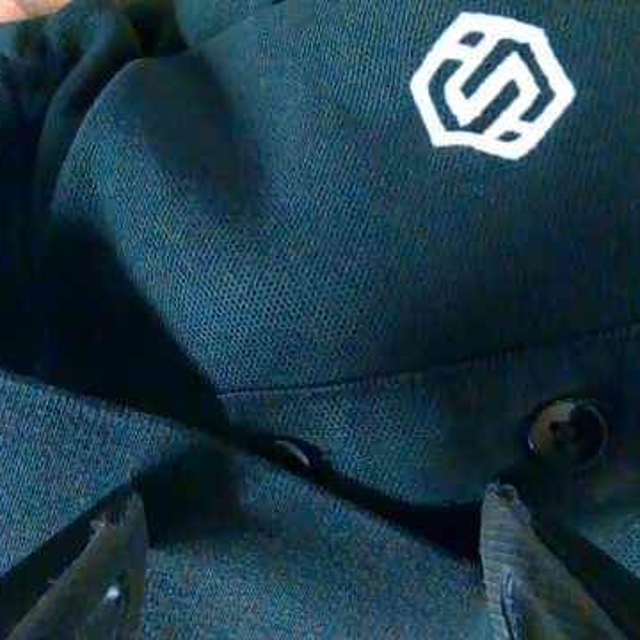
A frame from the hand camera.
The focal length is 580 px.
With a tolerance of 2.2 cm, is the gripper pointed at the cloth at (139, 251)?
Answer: No
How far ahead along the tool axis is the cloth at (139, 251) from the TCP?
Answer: Approx. 2.2 cm
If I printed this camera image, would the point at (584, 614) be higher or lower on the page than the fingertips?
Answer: Lower
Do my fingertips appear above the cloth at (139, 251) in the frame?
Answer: No
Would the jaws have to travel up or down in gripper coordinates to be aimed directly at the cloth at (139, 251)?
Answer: Up
